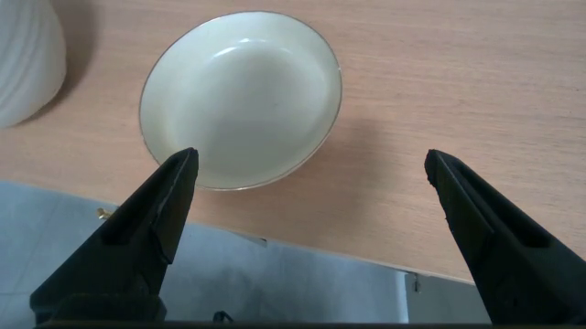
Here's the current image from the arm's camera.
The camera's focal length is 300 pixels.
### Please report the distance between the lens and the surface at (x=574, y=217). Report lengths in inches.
Roughly 6.9 in from the viewpoint.

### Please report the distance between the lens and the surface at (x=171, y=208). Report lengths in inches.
Roughly 3.6 in from the viewpoint.

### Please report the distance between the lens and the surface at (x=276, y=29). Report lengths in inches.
Roughly 9.0 in from the viewpoint.

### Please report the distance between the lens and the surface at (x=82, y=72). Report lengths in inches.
Roughly 10.7 in from the viewpoint.

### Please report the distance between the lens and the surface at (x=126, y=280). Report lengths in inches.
Roughly 2.6 in from the viewpoint.

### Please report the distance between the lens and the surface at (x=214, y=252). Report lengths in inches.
Roughly 39.1 in from the viewpoint.

